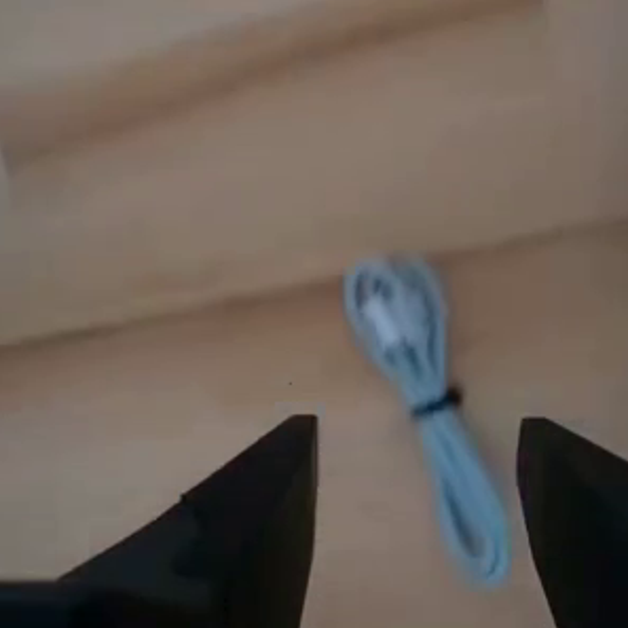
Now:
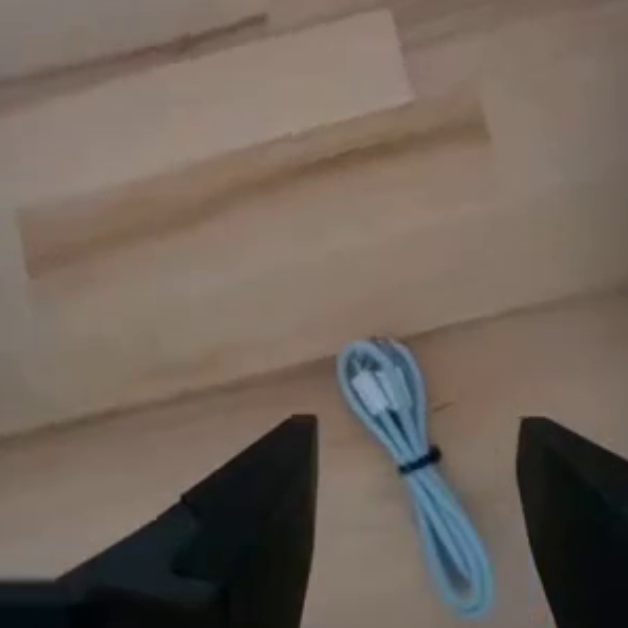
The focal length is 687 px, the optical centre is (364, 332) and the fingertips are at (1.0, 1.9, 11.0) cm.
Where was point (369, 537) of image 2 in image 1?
[382, 481]
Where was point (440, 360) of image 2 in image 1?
[468, 282]
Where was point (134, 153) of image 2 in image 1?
[122, 24]
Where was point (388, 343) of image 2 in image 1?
[407, 263]
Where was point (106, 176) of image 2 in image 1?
[91, 52]
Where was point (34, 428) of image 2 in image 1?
[22, 340]
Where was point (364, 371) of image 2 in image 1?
[376, 297]
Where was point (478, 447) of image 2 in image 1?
[500, 391]
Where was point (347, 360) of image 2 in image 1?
[357, 283]
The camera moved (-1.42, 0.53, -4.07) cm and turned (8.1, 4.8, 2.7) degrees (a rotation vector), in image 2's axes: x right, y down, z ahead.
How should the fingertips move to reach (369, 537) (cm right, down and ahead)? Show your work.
In image 1: (382, 481)
Lens distortion: small
Corrected for the turn = (382, 481) rotated by (-8.1, -4.8, -2.7) degrees = (334, 587)
Disparity in y = 587 − 537 = 50 px
Pixels from centre = 587 − 332 = 255 px
Depth = (focal length × move down − pixels from centre × move ahead) / disparity = (687 × 0.53 − 255 × (-4.07)) / 50 = (364.11 − (-1037.85)) / 50 = 1401.96 / 50 = 28.0 cm
Right of the camera = (x − centre x) × depth / focal length = (369 − 364) × 28.0 / 687 = 0.2 cm
Down from the camera = (y − centre y) × depth / focal length = (537 − 332) × 28.0 / 687 = 8.4 cm
Offset = (right, down, depth) − fingertips = (0.2, 8.4, 28.0) − (1.0, 1.9, 11.0) = (-0.8, 6.5, 17.0) cm
Between the fingers? no
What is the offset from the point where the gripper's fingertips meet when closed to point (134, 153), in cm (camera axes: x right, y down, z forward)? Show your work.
In image 1: (122, 24)
Lens distortion: small
Corrected for the turn = (122, 24) rotated by (-8.1, -4.8, -2.7) degrees = (57, 139)
Disparity in x = 57 − 134 = -77 px
Pixels from centre = 57 − 364 = -307 px
Depth = (focal length × move right − pixels from centre × move ahead) / disparity = (687 × (-1.42) − (-307) × (-4.07)) / (-77) = (-975.54 − 1249.49) / (-77) = -2225.03 / (-77) = 28.9 cm
Right of the camera = (x − centre x) × depth / focal length = (134 − 364) × 28.9 / 687 = -9.7 cm
Down from the camera = (y − centre y) × depth / focal length = (153 − 332) × 28.9 / 687 = -7.5 cm
Offset = (right, down, depth) − fingertips = (-9.7, -7.5, 28.9) − (1.0, 1.9, 11.0) = (-10.7, -9.4, 17.9) cm
Between the fingers? no
